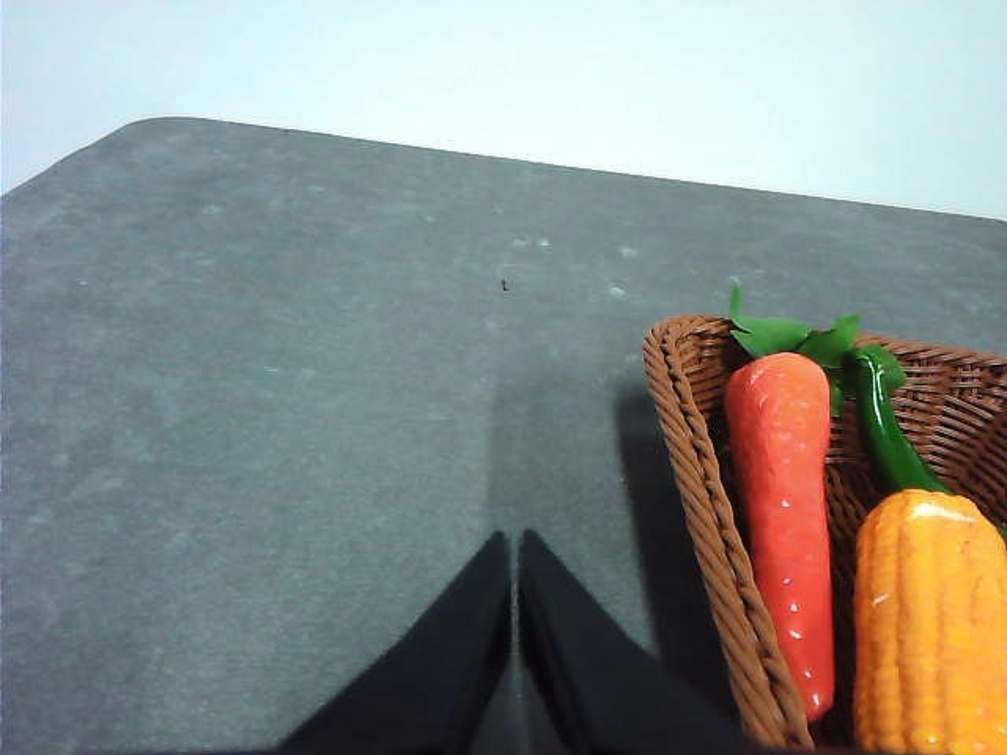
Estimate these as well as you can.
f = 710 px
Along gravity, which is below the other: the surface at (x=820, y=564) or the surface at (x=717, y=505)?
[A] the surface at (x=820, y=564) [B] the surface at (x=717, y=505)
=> [A]
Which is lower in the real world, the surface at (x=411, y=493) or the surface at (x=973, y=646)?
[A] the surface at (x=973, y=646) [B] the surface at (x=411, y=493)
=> [B]
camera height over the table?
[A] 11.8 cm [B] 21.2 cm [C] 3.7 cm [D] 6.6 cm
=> [B]
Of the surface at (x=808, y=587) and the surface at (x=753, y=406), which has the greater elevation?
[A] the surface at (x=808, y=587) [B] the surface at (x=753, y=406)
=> [B]
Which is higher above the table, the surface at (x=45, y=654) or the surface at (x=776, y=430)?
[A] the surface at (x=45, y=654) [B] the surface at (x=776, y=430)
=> [B]
